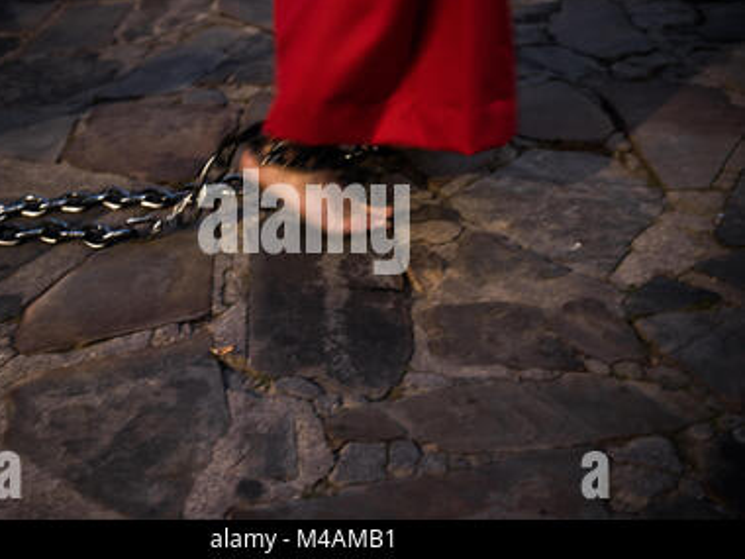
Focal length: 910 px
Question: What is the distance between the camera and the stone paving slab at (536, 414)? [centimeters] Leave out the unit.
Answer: 110.3

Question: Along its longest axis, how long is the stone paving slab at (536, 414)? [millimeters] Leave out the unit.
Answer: 431

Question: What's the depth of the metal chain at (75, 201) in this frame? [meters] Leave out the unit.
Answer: 1.491

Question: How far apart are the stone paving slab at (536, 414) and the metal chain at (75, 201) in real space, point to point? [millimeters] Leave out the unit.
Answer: 809

